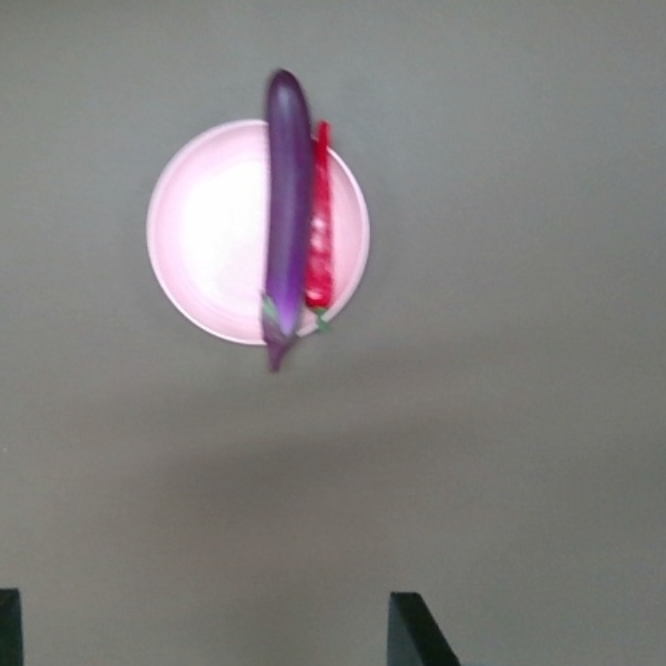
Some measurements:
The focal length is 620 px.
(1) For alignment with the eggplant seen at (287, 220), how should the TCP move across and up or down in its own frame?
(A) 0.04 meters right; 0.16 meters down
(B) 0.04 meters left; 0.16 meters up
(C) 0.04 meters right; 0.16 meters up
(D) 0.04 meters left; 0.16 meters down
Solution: C
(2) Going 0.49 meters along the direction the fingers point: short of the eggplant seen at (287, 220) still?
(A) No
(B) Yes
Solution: A
